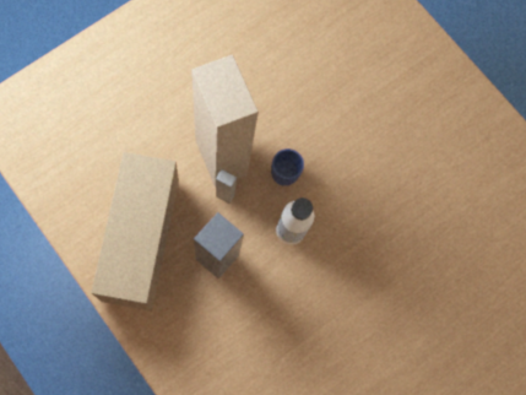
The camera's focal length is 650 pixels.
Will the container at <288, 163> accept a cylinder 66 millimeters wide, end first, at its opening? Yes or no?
No
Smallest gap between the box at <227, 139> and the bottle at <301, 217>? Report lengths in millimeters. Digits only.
93
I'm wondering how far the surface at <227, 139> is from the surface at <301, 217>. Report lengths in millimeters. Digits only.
151
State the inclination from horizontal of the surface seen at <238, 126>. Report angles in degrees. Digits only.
90
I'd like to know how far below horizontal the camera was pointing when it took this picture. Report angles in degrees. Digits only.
72
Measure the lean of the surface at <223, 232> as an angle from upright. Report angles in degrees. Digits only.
90
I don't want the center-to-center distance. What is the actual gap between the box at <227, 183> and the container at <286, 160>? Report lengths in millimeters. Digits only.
66
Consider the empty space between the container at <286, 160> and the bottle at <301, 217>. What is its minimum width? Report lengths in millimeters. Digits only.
50
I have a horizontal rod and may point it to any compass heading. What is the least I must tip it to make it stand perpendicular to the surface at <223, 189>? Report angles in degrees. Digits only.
1
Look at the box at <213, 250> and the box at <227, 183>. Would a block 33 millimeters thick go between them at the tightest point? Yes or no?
Yes
